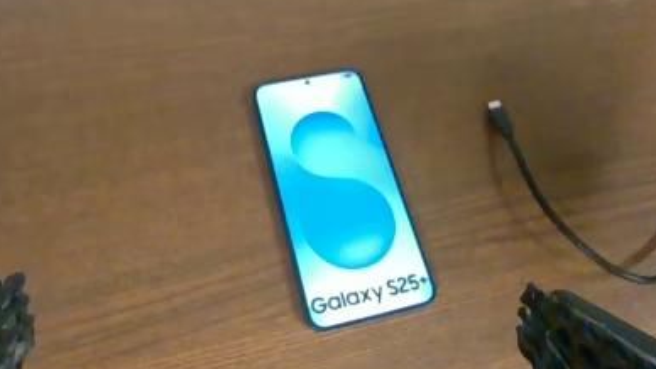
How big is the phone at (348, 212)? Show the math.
Actual size: about 15.7 cm
Edges: (314, 75), (375, 316)
Size in the image = sqrt((375 - 314)^2 + (316 - 75)^2) = 249 px
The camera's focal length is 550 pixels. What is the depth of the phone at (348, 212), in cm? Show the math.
Depth = focal length * actual size / size in the image = 550 * 15.7 / 249 = 34.7 cm
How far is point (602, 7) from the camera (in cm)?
44.0
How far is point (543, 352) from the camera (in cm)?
9.7
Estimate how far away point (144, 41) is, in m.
0.386
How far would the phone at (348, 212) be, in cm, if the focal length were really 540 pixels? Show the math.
Depth = focal length * actual size / size in the image = 540 * 15.7 / 249 = 34.0 cm
